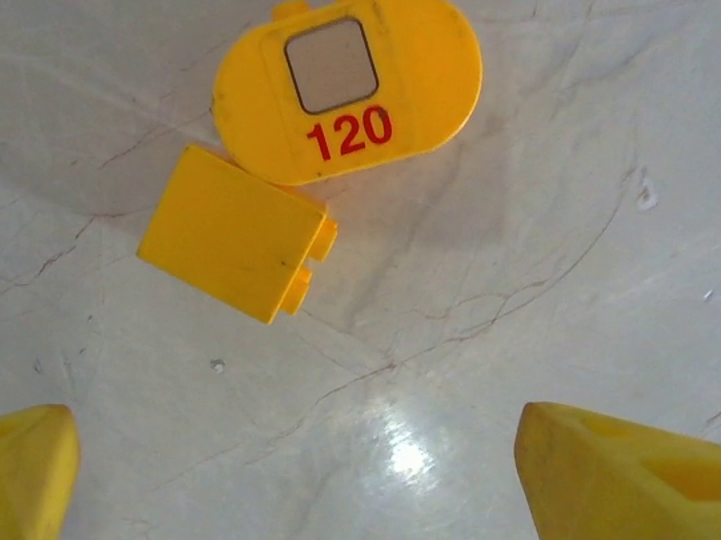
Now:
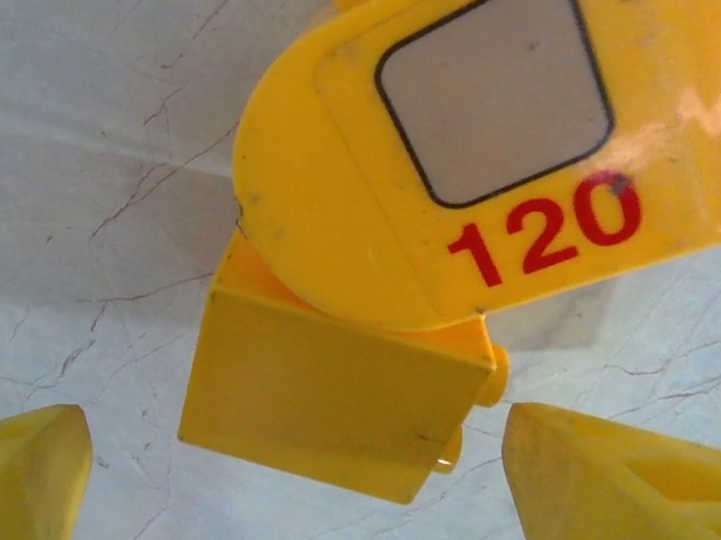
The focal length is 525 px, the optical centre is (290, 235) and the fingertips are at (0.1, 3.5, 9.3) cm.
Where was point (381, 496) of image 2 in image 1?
[251, 314]
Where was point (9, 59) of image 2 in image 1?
[95, 49]
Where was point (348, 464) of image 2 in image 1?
[235, 283]
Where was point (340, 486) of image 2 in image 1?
[226, 303]
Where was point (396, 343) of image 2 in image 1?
[275, 190]
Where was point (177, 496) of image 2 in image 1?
[90, 411]
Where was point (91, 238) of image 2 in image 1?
[101, 166]
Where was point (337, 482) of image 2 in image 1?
[226, 299]
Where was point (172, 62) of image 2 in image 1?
[186, 67]
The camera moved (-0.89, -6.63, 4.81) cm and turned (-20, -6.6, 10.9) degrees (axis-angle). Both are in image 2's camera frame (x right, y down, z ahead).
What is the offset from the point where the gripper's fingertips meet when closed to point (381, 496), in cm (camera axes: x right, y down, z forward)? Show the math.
Same point in image 1: (251, 314)
Lens distortion: small
Corrected for the turn = (251, 314) rotated by (20, 6.6, -10.9) degrees = (310, 130)
Parallax in y = 130 - 496 = -366 px
Pixels from centre = 130 - 235 = -105 px
Depth = (focal length * move down - pixels from centre * move ahead) / parallax = (525 * (-6.63) - (-105) * 4.81) / (-366) = (-3480.75 - (-505.05)) / (-366) = -2975.7 / (-366) = 8.1 cm
Right of the camera = (x - centre x) * depth / focal length = (381 - 290) * 8.1 / 525 = 1.4 cm
Down from the camera = (y - centre y) * depth / focal length = (496 - 235) * 8.1 / 525 = 4.0 cm
Offset = (right, down, depth) - fingertips = (1.4, 4.0, 8.1) - (0.1, 3.5, 9.3) = (1.3, 0.5, -1.2) cm
Between the fingers? yes
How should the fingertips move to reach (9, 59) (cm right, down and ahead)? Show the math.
Same point in image 1: (95, 49)
Lens distortion: small
Corrected for the turn = (95, 49) rotated by (20, 6.6, -10.9) degrees = (76, -136)
Parallax in y = -136 - 59 = -195 px
Pixels from centre = -136 - 235 = -371 px
Depth = (focal length * move down - pixels from centre * move ahead) / parallax = (525 * (-6.63) - (-371) * 4.81) / (-195) = (-3480.75 - (-1784.51)) / (-195) = -1696.24 / (-195) = 8.7 cm
Right of the camera = (x - centre x) * depth / focal length = (9 - 290) * 8.7 / 525 = -4.7 cm
Down from the camera = (y - centre y) * depth / focal length = (59 - 235) * 8.7 / 525 = -2.9 cm
Offset = (right, down, depth) - fingertips = (-4.7, -2.9, 8.7) - (0.1, 3.5, 9.3) = (-4.8, -6.4, -0.6) cm
Between the fingers? no
